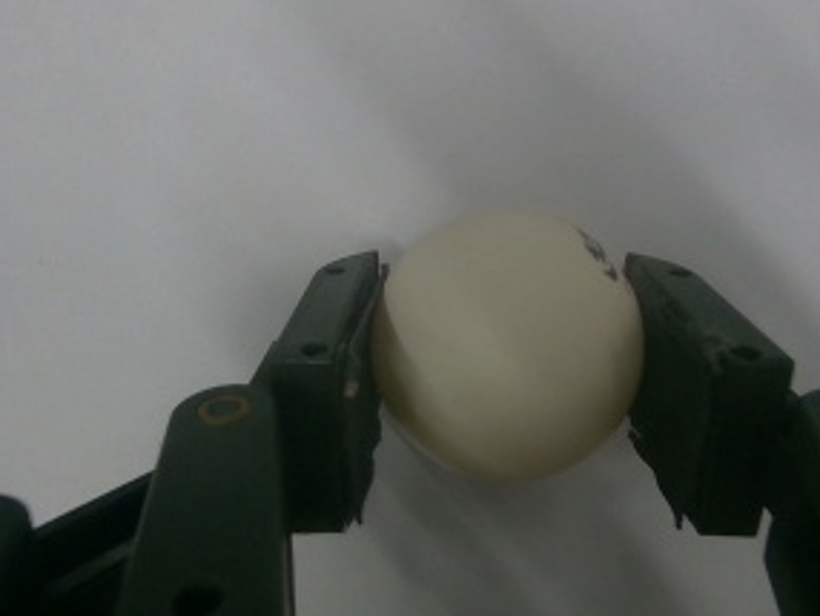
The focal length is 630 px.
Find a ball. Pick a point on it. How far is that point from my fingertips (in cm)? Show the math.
Where the fingertips would meet: at (487, 307), depth: about 11.2 cm
Ball: at (508, 316), depth: about 8.2 cm
Forward = object depth - fingertip depth = 8.2 - 11.2 = -3.0 cm
Right of the fingertips: about 0.1 cm
Down from the fingertips: about -0.1 cm
Distance = sqrt(forward^2 + right^2 + down^2) = sqrt((-3.0)^2 + 0.1^2 + (-0.1)^2) = 3.0 cm
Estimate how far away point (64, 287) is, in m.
0.114
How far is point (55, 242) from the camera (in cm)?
11.5
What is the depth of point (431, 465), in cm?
11.4
